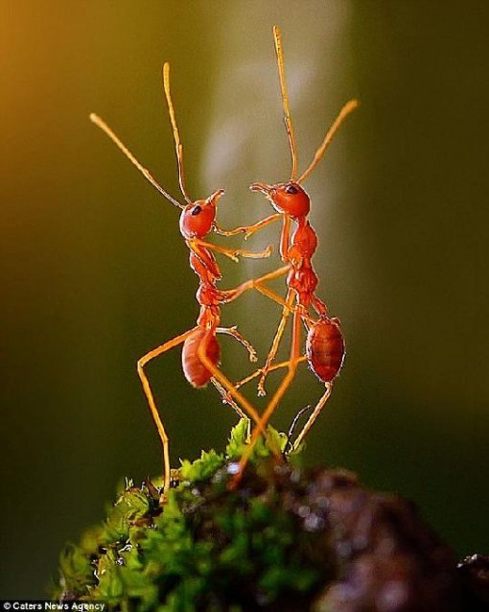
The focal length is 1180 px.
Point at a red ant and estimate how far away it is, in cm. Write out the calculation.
Location: (300, 275)
Edges: (277, 30), (300, 440)
Size in pixels = √((300 − 277)² + (440 − 30)²) = 411 px
Physical size ≈ 1.5 cm
Distance from the camera = focal length × physical size / size in pixels = 1180 × 1.5 / 411 = 4.3 cm
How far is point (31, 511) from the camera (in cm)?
5.4
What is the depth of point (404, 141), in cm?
5.3
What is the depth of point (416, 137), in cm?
5.3
